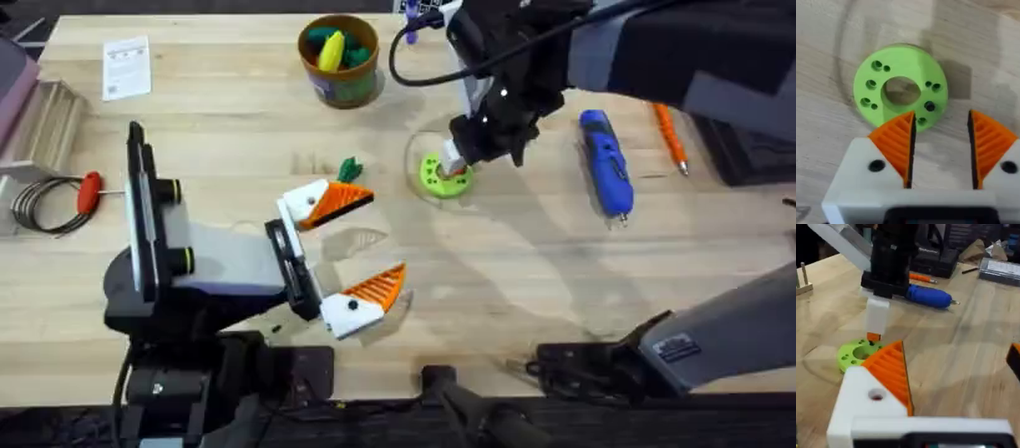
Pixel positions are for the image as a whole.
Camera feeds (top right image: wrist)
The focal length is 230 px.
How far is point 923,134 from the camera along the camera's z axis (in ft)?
0.84

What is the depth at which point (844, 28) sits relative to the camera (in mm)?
213

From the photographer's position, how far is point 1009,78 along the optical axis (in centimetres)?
21.9

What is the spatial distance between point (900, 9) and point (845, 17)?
4.9 cm

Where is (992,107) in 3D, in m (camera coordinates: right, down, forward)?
(0.090, -0.005, 0.235)

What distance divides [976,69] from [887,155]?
122 mm

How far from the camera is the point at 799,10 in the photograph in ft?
0.69

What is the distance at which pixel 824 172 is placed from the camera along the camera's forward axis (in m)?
0.29

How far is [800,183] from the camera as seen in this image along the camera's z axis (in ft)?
0.99

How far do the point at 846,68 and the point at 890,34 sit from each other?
5.5 centimetres

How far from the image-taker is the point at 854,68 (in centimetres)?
22.8

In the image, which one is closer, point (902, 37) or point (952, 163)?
point (902, 37)

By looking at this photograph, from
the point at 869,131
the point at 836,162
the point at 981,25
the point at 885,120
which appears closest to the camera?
the point at 981,25

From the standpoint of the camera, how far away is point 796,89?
0.24 m

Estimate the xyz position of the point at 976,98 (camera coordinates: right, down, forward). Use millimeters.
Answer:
(71, -15, 232)

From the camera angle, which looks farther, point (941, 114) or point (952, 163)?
point (952, 163)

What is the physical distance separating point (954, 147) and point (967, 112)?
4.7cm
